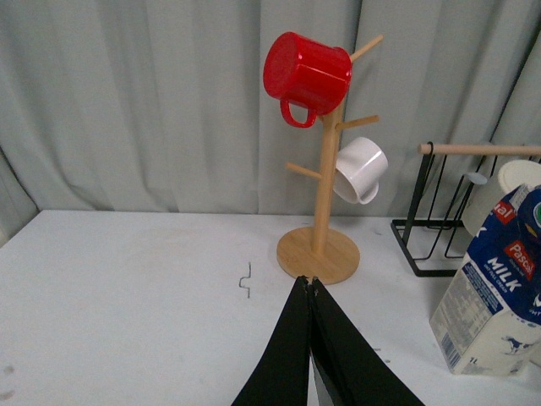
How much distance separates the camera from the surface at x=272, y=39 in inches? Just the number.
16.9
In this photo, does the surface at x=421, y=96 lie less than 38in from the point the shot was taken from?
yes
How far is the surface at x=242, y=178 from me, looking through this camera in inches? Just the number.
22.1
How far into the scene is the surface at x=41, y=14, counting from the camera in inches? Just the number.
16.4
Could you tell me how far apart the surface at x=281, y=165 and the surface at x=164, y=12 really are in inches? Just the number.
10.2
